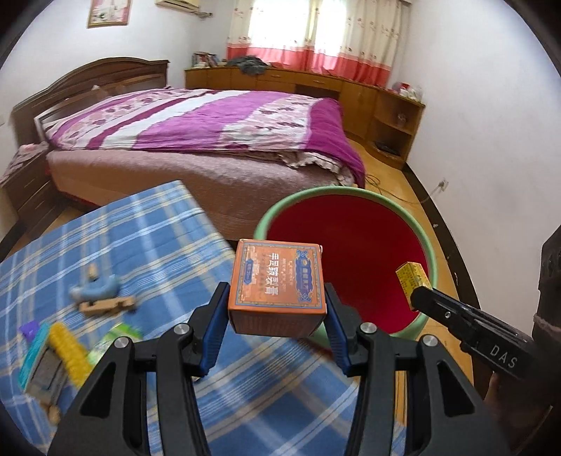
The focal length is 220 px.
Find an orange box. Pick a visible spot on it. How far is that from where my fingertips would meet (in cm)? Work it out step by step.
Where the fingertips would meet: pixel (277, 288), depth ≈ 13.1 cm
Orange box: pixel (277, 296), depth ≈ 10.1 cm
Ahead = object depth - fingertip depth = 10.1 - 13.1 = -3.0 cm
Right of the fingertips ≈ 0.0 cm
Down from the fingertips ≈ -0.3 cm
Straight-line distance = sqrt(ahead^2 + right^2 + down^2) = sqrt((-3.0)^2 + 0.0^2 + (-0.3)^2) = 3.0 cm
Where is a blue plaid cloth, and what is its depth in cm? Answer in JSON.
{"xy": [271, 396], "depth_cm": 14.2}
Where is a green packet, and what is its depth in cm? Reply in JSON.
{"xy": [119, 330], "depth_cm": 14.4}
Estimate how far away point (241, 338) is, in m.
0.180
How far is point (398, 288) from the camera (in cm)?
30.0
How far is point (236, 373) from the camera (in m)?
0.154
